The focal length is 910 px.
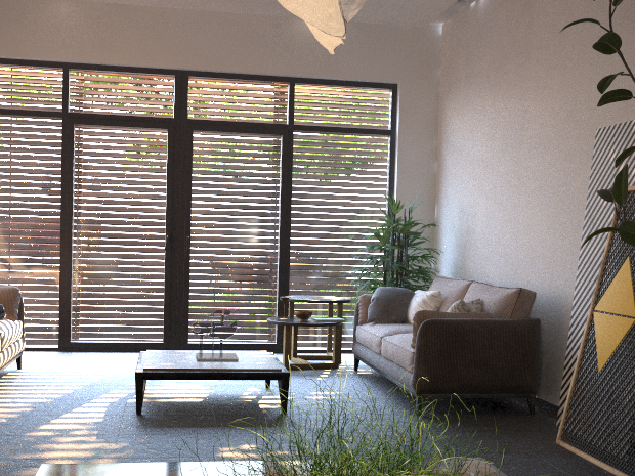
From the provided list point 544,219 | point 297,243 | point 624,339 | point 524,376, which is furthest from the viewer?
point 297,243

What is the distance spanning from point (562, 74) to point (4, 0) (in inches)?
217

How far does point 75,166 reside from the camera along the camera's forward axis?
30.6ft

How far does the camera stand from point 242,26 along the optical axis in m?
9.43

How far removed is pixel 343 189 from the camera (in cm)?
978

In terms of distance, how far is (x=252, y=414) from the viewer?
20.4ft

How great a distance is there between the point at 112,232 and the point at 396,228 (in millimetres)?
2925

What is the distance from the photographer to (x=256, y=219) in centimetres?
963

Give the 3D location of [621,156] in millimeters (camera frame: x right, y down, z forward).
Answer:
(1410, -380, 4198)

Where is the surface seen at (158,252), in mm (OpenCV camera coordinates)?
(-1651, 152, 9465)

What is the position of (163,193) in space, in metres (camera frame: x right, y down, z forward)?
(-1.59, -0.45, 9.47)

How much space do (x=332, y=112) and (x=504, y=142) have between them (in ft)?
8.16

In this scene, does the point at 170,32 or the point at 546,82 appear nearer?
the point at 546,82

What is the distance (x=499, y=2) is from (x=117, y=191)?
4209 mm

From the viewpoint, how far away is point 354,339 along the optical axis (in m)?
8.42

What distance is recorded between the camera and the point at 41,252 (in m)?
9.28

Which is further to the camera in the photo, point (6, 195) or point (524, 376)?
point (6, 195)

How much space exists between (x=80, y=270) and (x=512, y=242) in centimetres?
445

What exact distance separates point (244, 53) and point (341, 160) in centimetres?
150

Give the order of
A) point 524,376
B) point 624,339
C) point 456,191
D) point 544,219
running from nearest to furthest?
point 624,339
point 524,376
point 544,219
point 456,191

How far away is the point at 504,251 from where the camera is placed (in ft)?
25.3

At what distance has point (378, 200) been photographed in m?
9.84

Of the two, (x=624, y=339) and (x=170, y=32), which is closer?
(x=624, y=339)
